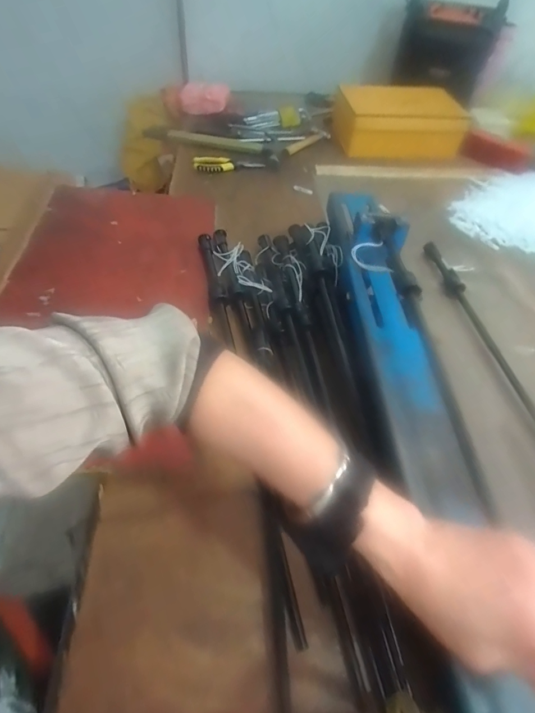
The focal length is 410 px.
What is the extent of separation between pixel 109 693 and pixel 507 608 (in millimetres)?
313

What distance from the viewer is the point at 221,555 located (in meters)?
0.42

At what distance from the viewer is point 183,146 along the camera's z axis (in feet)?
2.93

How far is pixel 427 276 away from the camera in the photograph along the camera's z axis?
2.299 ft

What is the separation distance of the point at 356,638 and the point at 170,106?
125.7 centimetres

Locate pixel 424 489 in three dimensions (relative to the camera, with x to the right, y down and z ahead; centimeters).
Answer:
(14.9, 12.2, 40.1)

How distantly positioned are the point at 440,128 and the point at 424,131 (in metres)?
0.04

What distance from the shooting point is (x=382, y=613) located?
0.40 m

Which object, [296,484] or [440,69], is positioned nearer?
[296,484]

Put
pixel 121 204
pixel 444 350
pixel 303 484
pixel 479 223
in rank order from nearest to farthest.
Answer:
pixel 303 484, pixel 444 350, pixel 121 204, pixel 479 223

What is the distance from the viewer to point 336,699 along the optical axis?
1.213 ft

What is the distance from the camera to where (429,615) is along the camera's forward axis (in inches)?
10.53

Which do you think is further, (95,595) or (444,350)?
(444,350)

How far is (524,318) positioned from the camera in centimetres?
64.9

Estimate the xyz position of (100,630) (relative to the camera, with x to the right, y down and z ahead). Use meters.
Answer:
(-0.143, 0.232, 0.385)

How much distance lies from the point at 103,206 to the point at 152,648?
614 millimetres

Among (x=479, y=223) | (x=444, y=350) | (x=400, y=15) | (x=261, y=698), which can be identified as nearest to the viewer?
(x=261, y=698)

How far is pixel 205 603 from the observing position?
404 millimetres

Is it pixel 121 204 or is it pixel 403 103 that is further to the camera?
pixel 403 103

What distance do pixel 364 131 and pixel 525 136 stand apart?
0.44 meters

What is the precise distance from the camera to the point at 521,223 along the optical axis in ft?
2.51

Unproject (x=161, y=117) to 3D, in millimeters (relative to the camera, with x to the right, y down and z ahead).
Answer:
(-307, -699, 1140)

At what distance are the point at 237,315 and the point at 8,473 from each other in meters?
0.45
